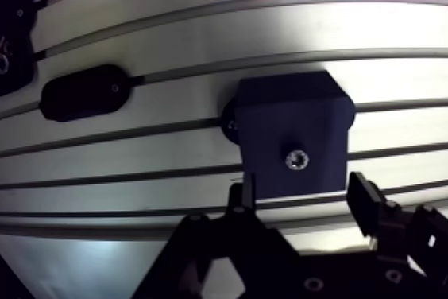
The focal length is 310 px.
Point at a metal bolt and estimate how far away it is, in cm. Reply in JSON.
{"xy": [296, 161], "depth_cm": 20.5}
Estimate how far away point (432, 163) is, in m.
0.288
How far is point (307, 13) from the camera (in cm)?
22.6
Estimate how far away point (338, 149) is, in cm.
20.5
